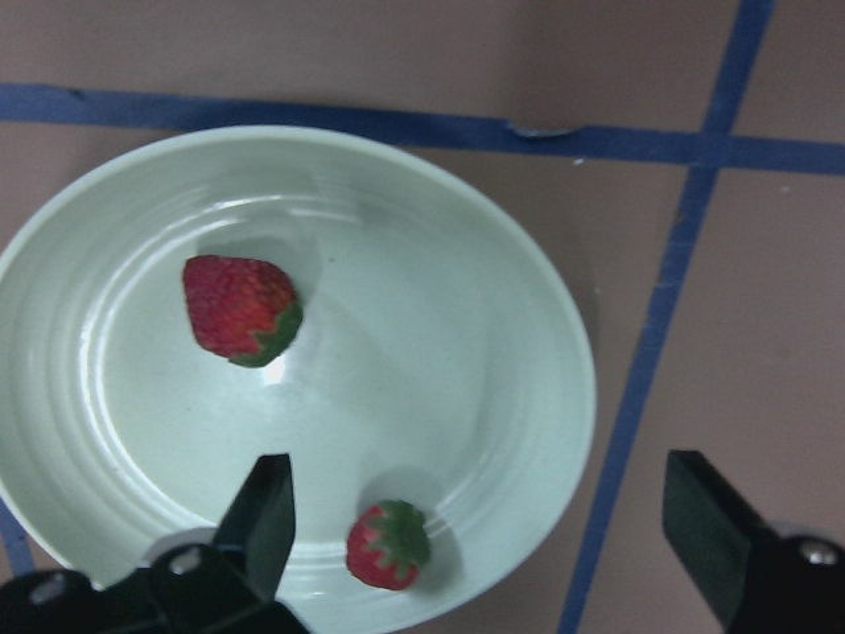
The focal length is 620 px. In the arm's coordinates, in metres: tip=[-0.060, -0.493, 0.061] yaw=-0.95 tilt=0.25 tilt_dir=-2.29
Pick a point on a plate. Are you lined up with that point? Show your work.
Plate: at (432, 386)
Spot straight below the gripper: (460, 355)
Gap right in the image ≈ -0.010 m
Gap up in the image ≈ -0.012 m
Image right, in the arm's axes = (cos(yaw), sin(yaw)) = (cos(-0.95), sin(-0.95)) = (0.582, -0.813)
Image up, in the arm's axes = (-sin(yaw), cos(yaw)) = (0.813, 0.582)
Move = gap right * image right + gap up * image up = -0.010 * (0.582, -0.813) + (-0.012) * (0.813, 0.582) = (-0.016, 0.001) m
Goal = tip + move = (-0.060, -0.493) + (-0.016, 0.001) = (-0.076, -0.492) m
Distance to move = sqrt((-0.016)^2 + 0.001^2) = 0.016 m
Lined up (within 0.02 m)? 0.016 < 0.02, so yes
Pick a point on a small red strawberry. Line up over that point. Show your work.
Small red strawberry: at (244, 311)
Spot straight below the gripper: (460, 355)
Gap right in the image ≈ -0.064 m
Gap up in the image ≈ 0.029 m
Image right, in the arm's axes = (cos(yaw), sin(yaw)) = (cos(-0.95), sin(-0.95)) = (0.582, -0.813)
Image up, in the arm's axes = (-sin(yaw), cos(yaw)) = (0.813, 0.582)
Move = gap right * image right + gap up * image up = -0.064 * (0.582, -0.813) + 0.029 * (0.813, 0.582) = (-0.014, 0.069) m
Goal = tip + move = (-0.060, -0.493) + (-0.014, 0.069) = (-0.074, -0.424) m
Distance to move = sqrt((-0.014)^2 + 0.069^2) = 0.070 m
Lined up already (within 0.02 m)? 0.070 >= 0.02, so no
